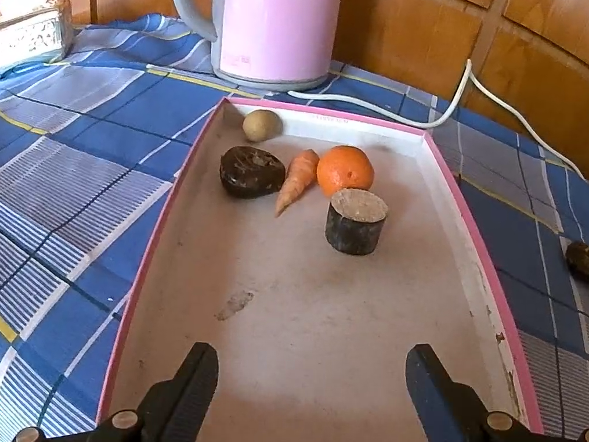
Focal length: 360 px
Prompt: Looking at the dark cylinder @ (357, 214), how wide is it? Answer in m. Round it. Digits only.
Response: 0.03

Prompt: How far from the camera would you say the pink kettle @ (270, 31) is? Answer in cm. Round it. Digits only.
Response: 31

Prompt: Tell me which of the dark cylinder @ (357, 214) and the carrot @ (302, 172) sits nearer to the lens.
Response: dark cylinder

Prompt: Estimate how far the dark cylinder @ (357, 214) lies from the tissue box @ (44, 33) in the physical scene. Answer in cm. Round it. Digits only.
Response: 57

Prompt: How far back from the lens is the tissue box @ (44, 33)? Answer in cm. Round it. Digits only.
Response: 36

